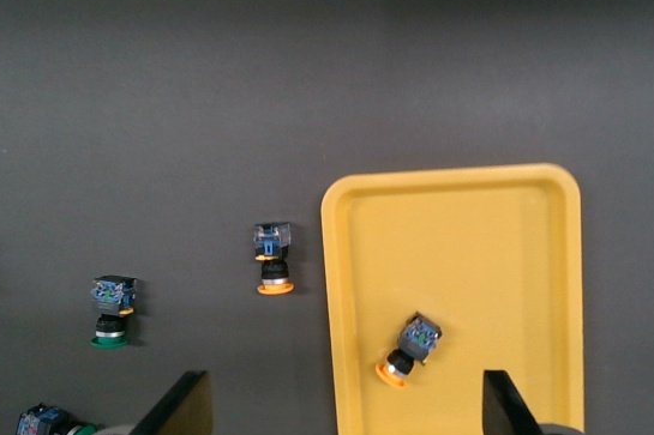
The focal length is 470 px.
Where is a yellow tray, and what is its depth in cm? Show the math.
Location: (510, 247)
Edges: (329, 330), (583, 314)
Span in the image = √((583 − 329)² + (330 − 314)²) = 255 px
True span ≈ 26.8 cm
Distance = focal length × true span / span in the image = 470 × 26.8 / 255 = 49.4 cm
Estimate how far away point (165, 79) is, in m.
0.513
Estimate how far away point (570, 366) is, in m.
0.492
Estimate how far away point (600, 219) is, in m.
0.498
